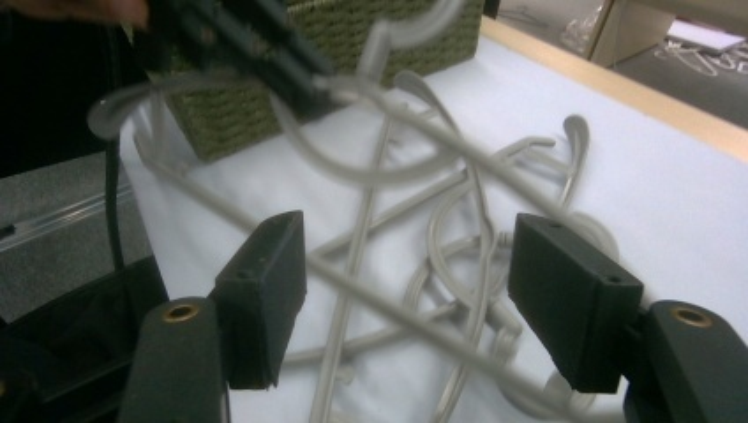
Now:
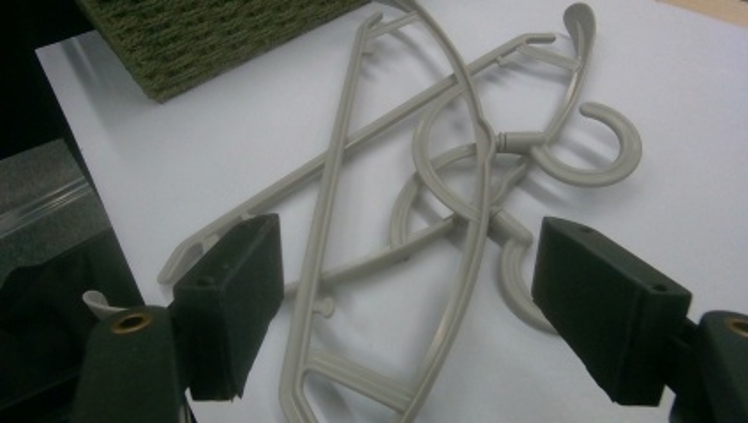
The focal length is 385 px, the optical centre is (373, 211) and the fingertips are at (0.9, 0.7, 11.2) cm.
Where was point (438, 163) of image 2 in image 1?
[447, 250]
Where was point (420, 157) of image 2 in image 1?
[432, 243]
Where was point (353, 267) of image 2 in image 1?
[371, 338]
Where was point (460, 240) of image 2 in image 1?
[462, 324]
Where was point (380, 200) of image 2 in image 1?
[395, 278]
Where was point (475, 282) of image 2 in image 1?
[474, 357]
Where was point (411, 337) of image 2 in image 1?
[416, 406]
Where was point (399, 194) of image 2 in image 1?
[412, 275]
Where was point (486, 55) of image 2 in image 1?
[494, 154]
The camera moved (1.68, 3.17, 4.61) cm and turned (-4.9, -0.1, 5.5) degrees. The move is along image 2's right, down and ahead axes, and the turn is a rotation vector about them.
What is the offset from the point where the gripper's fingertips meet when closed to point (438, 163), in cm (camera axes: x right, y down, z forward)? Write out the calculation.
In image 1: (447, 250)
Lens distortion: small
With the camera's turn undone = (447, 250) rotated by (4.9, 0.1, -5.5) degrees = (449, 210)
Parallax in y = 210 − 163 = 47 px
Pixels from centre = 210 − 211 = -1 px
Depth = (focal length × move down − pixels from centre × move ahead) / parallax = (385 × 3.17 − (-1) × 4.61) / 47 = (1220.45 − (-4.61)) / 47 = 1225.06 / 47 = 26.1 cm
Right of the camera = (x − centre x) × depth / focal length = (438 − 373) × 26.1 / 385 = 4.4 cm
Down from the camera = (y − centre y) × depth / focal length = (163 − 211) × 26.1 / 385 = -3.3 cm
From the fingertips = (right, down, depth) − fingertips = (4.4, -3.3, 26.1) − (0.9, 0.7, 11.2) = (3.5, -4.0, 14.9) cm
Would the fingertips close on that exact spot? no
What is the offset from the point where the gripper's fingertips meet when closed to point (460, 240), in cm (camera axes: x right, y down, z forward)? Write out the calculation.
In image 1: (462, 324)
Lens distortion: small
With the camera's turn undone = (462, 324) rotated by (4.9, 0.1, -5.5) degrees = (470, 280)
Parallax in y = 280 − 240 = 40 px
Pixels from centre = 280 − 211 = 69 px
Depth = (focal length × move down − pixels from centre × move ahead) / parallax = (385 × 3.17 − 69 × 4.61) / 40 = (1220.45 − 318.09) / 40 = 902.36 / 40 = 22.6 cm
Right of the camera = (x − centre x) × depth / focal length = (460 − 373) × 22.6 / 385 = 5.1 cm
Down from the camera = (y − centre y) × depth / focal length = (240 − 211) × 22.6 / 385 = 1.7 cm
From the fingertips = (right, down, depth) − fingertips = (5.1, 1.7, 22.6) − (0.9, 0.7, 11.2) = (4.2, 1.0, 11.4) cm
Would the fingertips close on that exact spot? no
